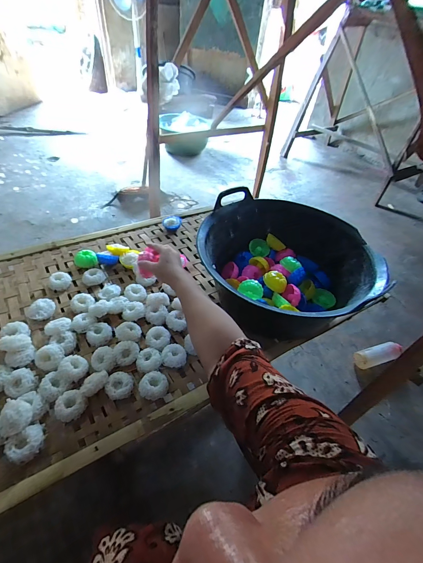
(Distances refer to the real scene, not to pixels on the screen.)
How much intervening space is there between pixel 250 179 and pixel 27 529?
1.964 metres

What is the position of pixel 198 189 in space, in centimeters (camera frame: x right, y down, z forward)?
(-8.3, -59.3, 177.7)

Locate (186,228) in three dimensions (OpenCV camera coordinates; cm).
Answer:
(-8.3, -17.7, 92.8)

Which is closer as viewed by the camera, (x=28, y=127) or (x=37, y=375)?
(x=37, y=375)

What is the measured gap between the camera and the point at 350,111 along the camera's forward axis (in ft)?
6.947

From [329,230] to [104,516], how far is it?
90.1cm

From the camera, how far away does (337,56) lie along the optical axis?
1.921m

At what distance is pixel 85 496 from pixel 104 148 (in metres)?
2.132

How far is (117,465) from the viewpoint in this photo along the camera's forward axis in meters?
0.695

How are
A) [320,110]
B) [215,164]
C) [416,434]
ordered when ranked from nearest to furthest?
1. [416,434]
2. [215,164]
3. [320,110]

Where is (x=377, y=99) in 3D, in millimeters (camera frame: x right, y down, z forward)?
(1134, -1248, 1887)

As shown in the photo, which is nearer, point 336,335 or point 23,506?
point 23,506

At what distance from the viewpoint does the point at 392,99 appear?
1780 mm

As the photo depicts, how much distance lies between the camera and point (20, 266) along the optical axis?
74.2 cm

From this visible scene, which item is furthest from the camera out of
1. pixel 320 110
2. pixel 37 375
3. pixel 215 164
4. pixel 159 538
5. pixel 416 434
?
pixel 320 110

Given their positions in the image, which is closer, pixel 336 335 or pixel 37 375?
pixel 37 375

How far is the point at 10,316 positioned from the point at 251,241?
24.86 inches

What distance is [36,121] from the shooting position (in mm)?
2251

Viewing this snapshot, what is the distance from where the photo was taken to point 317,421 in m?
0.259

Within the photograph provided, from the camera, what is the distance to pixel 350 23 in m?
1.742

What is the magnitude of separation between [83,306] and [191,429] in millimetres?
449

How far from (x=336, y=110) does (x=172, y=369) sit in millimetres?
2308

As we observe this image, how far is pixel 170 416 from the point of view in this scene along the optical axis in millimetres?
503
